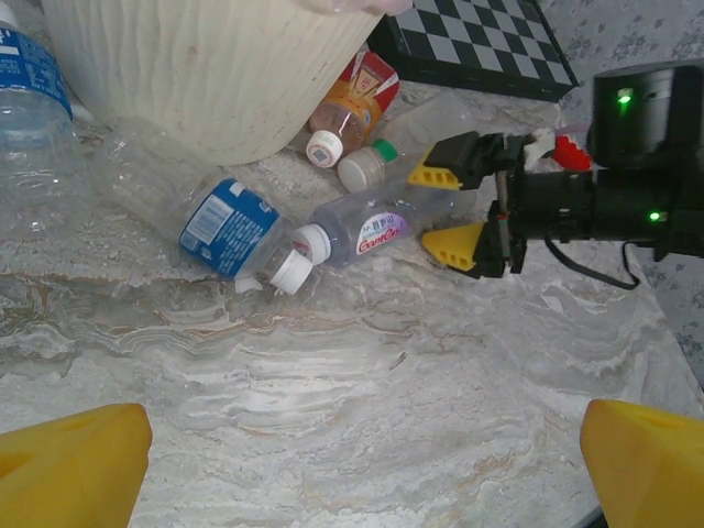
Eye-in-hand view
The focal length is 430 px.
Question: Suppose a gust pushed the blue-labelled bottle near [226, 228] rightward in the camera's view. Would that bring it nearer to the purple label near [369, 229] side to side? Return JSON.
Answer: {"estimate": "yes"}

Question: For an arm entering from the left edge of the camera's view, which of the blue-labelled bottle near [226, 228] or the purple label near [369, 229] is first in line? Return JSON.
Answer: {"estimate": "the blue-labelled bottle"}

